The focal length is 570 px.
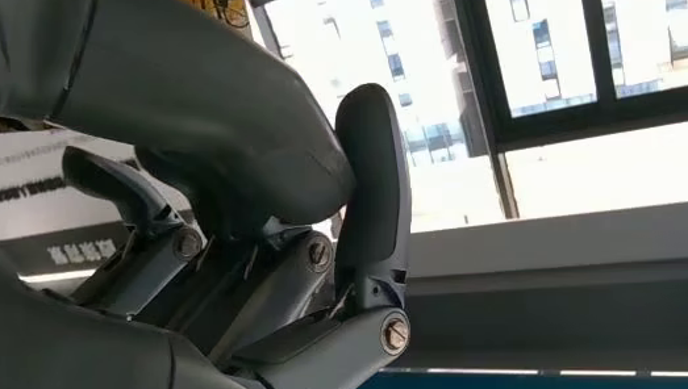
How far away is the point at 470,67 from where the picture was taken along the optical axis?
3.32 m

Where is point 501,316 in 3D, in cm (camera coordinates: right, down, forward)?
(99.6, 76.9, 354.1)

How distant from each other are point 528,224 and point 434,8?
1378 mm

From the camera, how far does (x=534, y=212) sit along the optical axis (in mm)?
3558

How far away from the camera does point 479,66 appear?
331.5cm

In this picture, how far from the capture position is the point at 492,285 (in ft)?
11.53

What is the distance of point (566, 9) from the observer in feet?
10.17

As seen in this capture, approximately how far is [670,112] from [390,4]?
66.02 inches

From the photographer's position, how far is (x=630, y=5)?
3000mm

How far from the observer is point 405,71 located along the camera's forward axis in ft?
11.34

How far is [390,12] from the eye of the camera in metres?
3.34

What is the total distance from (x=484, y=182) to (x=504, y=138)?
299 mm

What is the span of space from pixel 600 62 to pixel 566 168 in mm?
637

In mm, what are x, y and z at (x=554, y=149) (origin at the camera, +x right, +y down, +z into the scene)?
(1256, -269, 3381)

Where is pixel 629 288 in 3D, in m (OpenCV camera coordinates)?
(1.642, 0.542, 3.219)

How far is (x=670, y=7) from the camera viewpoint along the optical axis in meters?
2.95

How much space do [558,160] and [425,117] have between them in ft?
2.75

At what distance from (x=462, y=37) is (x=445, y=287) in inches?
60.64
